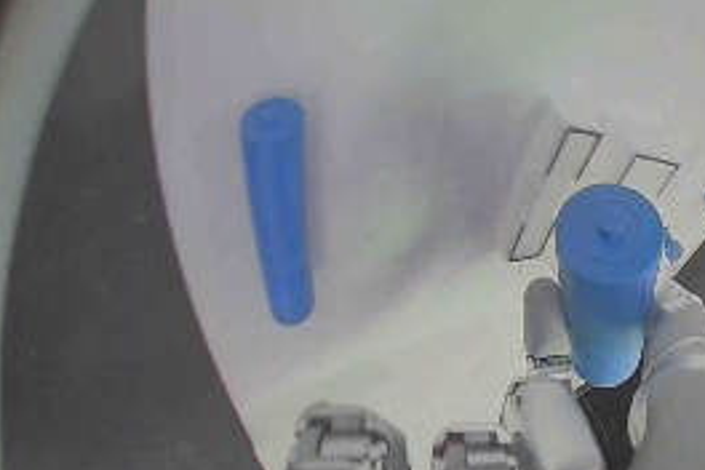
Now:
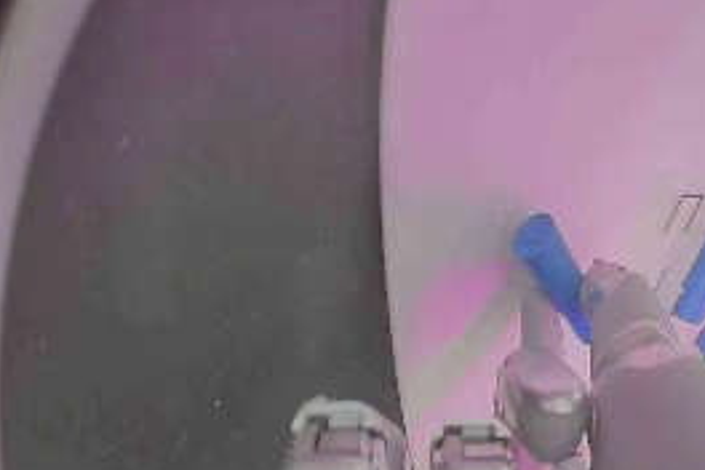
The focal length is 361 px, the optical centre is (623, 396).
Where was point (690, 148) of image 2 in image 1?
[595, 81]
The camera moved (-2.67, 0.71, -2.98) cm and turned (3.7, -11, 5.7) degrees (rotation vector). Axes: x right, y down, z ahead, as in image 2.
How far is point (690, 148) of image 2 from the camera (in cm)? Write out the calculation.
Match in image 1: (595, 81)
Lens distortion: too large to triangulate
Depth ≈ 14.5 cm
